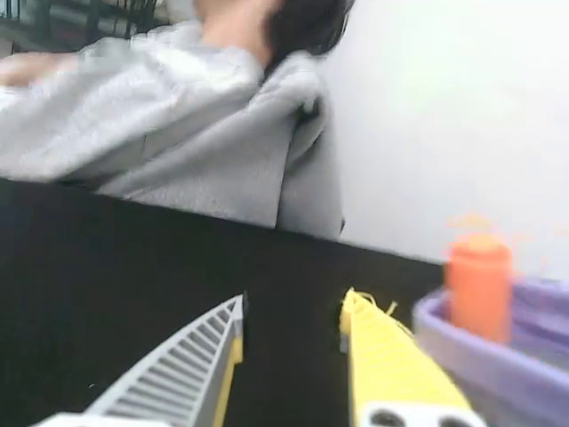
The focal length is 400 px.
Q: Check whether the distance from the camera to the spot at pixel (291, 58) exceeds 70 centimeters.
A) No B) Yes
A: A) No
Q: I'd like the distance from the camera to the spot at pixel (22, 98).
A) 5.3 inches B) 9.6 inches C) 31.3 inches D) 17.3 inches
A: D) 17.3 inches
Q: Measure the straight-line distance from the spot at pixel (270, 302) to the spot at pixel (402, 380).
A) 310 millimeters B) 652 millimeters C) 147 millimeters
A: A) 310 millimeters
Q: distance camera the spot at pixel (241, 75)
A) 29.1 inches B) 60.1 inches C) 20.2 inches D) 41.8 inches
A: C) 20.2 inches
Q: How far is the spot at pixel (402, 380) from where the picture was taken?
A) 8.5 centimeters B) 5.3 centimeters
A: A) 8.5 centimeters
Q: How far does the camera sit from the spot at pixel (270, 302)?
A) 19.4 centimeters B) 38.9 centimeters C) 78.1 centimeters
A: B) 38.9 centimeters
